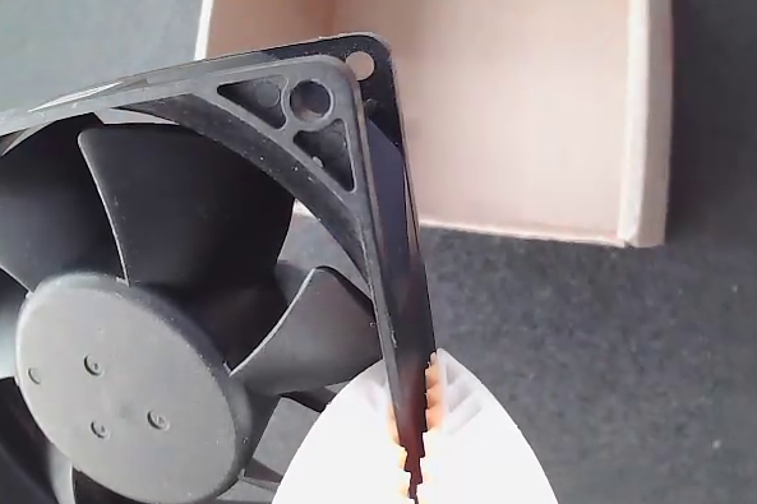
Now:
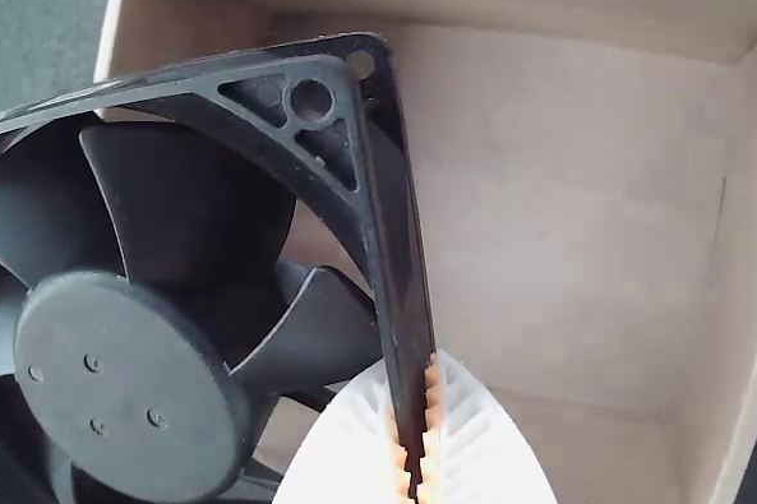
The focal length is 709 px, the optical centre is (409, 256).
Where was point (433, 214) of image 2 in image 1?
[449, 93]
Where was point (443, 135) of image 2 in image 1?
[453, 39]
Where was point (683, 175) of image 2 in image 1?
[626, 45]
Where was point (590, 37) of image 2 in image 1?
out of view
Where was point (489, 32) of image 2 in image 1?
out of view
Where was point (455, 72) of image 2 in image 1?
out of view
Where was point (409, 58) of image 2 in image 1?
out of view
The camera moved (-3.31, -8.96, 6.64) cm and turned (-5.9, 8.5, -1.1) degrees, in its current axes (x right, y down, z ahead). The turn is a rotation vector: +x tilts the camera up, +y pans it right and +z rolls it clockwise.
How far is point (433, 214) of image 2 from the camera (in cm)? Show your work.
Match in image 1: (449, 93)
Lens distortion: small
Corrected for the turn = (449, 93) rotated by (5.9, -8.5, 1.1) degrees = (347, 13)
Shift in y = 13 - 214 = -201 px
Pixels from centre = 13 - 256 = -243 px
Depth = (focal length * move down - pixels from centre * move ahead) / shift = (709 * (-8.96) - (-243) * 6.64) / (-201) = (-6352.64 - (-1613.52)) / (-201) = -4739.12 / (-201) = 23.6 cm
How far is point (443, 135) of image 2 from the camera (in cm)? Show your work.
Match in image 1: (453, 39)
Lens distortion: too large to triangulate
Depth by eye: about 22.6 cm
